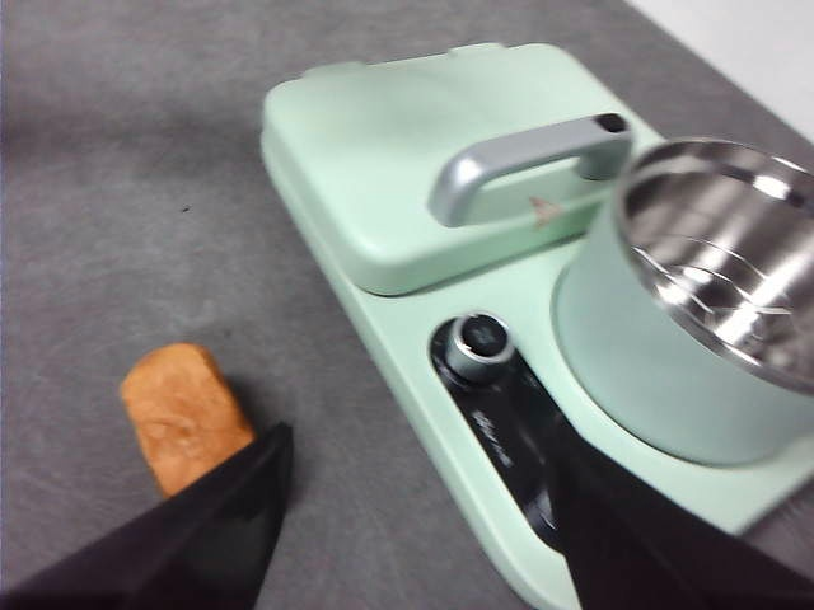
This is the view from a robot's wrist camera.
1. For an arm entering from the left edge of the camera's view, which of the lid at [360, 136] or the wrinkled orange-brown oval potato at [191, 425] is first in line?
the wrinkled orange-brown oval potato
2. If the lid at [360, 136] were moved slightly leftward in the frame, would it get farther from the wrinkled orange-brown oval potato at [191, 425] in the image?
no
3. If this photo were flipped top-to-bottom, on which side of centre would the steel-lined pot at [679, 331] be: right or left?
right
